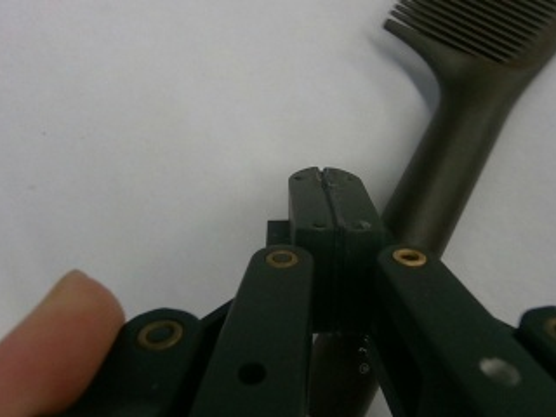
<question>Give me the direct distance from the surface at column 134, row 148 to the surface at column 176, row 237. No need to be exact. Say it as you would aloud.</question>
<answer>three centimetres</answer>
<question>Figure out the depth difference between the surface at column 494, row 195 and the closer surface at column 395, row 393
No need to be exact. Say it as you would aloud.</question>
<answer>four centimetres</answer>
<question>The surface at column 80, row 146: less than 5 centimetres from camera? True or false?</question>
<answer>false</answer>
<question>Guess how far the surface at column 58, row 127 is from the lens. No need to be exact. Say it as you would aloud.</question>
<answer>twelve centimetres</answer>
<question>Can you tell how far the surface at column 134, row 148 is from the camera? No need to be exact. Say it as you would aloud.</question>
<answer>twelve centimetres</answer>
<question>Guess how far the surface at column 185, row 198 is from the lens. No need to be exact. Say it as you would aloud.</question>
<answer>twelve centimetres</answer>
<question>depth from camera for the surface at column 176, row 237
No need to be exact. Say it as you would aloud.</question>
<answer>eleven centimetres</answer>
